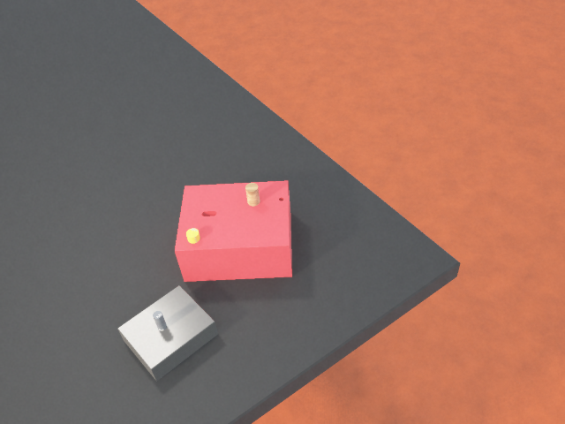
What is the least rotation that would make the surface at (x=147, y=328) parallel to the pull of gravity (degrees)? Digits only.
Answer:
90
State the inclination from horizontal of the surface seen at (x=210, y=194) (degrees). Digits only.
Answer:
0
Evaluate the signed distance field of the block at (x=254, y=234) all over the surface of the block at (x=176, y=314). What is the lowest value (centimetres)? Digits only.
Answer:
2
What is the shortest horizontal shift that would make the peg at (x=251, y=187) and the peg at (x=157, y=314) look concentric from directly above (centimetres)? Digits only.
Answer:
17
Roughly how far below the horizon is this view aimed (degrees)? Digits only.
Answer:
47
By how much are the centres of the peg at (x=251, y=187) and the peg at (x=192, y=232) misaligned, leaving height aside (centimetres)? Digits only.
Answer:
8
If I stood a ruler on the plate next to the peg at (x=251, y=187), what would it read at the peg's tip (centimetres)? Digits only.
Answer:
2
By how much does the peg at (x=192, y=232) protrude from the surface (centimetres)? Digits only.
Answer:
1
